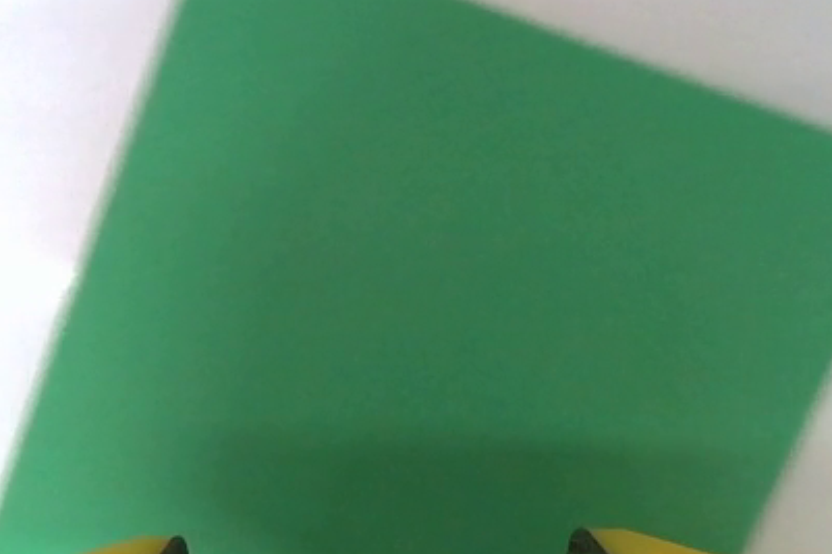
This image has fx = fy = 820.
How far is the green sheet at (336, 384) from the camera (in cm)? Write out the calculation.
Physical size ~ 9.5 cm
Edge pixels: (78, 290), (746, 535)
Apparent size = sqrt((746 - 78)**2 + (535 - 290)**2) = 712 px
Depth = focal length * physical size / apparent size = 820 * 9.5 / 712 = 10.9 cm
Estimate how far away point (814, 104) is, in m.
0.099
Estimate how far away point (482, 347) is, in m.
0.107
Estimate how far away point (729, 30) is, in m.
0.100
